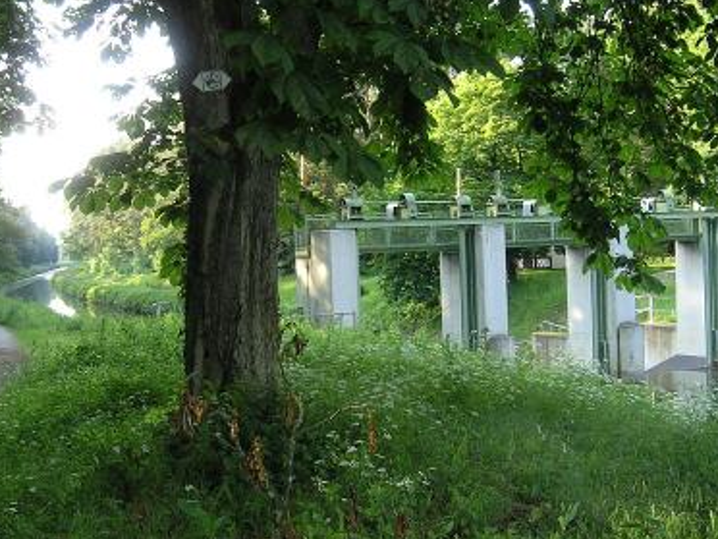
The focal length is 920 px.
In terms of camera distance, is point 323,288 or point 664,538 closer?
point 664,538

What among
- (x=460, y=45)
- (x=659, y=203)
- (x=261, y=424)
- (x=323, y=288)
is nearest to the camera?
(x=460, y=45)

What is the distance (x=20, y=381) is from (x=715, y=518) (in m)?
10.6

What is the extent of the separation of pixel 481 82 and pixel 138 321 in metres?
14.2

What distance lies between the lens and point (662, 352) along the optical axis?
33.5m

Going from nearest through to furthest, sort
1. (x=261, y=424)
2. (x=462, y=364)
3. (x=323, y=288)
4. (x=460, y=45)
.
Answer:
(x=460, y=45) < (x=261, y=424) < (x=462, y=364) < (x=323, y=288)

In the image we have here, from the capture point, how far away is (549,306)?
38.1 m

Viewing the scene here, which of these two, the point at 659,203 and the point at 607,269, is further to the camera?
the point at 659,203

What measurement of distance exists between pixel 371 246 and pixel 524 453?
1794 cm

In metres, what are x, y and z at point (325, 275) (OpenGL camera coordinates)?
(-0.83, -0.15, -22.40)

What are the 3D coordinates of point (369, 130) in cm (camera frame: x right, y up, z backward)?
(7, 97, -648)

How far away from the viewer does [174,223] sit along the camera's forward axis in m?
7.30

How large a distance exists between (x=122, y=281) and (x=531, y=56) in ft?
206

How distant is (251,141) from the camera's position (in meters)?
5.02

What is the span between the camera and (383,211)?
28.7 metres

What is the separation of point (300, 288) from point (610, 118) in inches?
761

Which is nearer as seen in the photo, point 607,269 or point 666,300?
point 607,269

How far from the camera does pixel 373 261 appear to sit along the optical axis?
41.1 metres

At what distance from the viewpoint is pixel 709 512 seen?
19.1 feet

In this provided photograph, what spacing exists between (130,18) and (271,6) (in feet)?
11.0

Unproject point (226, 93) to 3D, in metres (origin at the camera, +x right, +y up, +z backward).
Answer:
(-0.89, 1.18, -6.21)

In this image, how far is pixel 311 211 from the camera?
7823 mm

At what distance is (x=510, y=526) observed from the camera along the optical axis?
561 cm
